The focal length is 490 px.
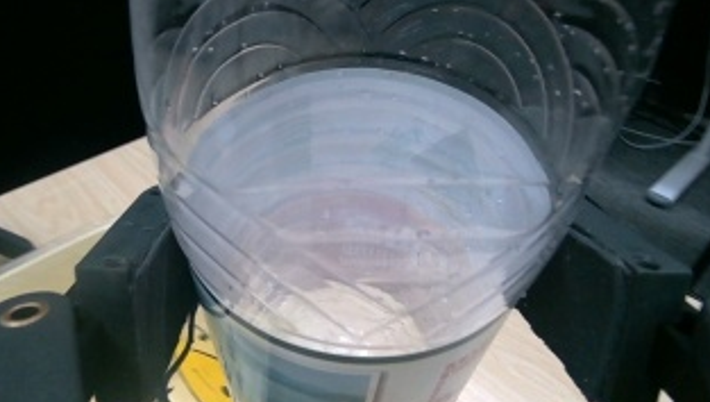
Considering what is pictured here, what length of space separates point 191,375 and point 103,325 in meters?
0.307

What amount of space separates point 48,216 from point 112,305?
50.1 cm

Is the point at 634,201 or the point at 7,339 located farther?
the point at 634,201

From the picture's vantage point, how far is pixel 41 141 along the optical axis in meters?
0.747

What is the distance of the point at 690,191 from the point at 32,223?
1865mm

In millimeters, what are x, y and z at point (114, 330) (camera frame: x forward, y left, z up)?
(66, 33, -18)

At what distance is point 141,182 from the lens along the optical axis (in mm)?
532

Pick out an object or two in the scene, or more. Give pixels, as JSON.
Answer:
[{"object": "bottle", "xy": [364, 187]}]

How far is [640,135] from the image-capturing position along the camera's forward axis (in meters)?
1.963

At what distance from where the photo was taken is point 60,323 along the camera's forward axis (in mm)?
58

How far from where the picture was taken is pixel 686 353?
69 millimetres

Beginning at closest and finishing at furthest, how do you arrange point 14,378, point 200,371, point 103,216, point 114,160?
point 14,378 → point 200,371 → point 103,216 → point 114,160

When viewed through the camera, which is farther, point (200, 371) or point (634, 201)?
point (634, 201)

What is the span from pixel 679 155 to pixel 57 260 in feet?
6.848

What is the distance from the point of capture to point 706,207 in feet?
5.337

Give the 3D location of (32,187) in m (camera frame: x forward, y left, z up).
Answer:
(0.511, 0.355, 0.014)

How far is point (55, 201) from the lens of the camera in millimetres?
498

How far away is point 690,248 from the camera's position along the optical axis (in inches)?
57.97
